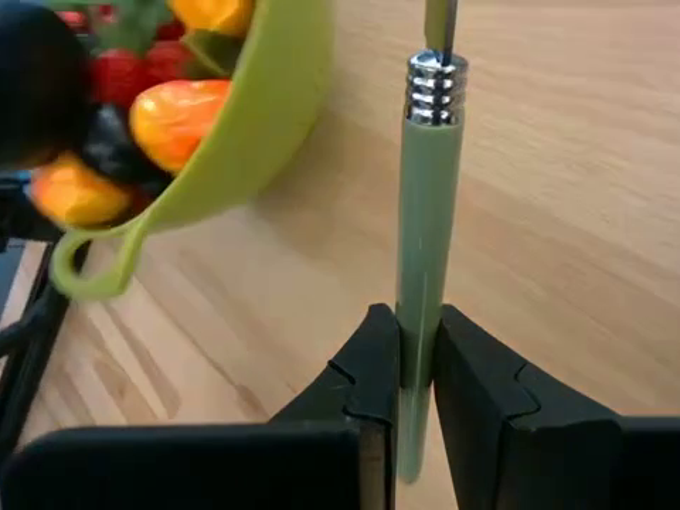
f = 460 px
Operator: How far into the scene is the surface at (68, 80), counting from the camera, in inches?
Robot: around 5.6 in
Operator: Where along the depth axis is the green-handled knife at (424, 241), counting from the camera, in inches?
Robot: around 3.3 in
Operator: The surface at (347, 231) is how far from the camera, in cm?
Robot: around 18.1 cm
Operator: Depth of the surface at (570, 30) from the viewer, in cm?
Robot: around 13.5 cm
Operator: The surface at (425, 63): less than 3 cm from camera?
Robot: nope
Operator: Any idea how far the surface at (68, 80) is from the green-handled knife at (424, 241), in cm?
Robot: around 12.2 cm
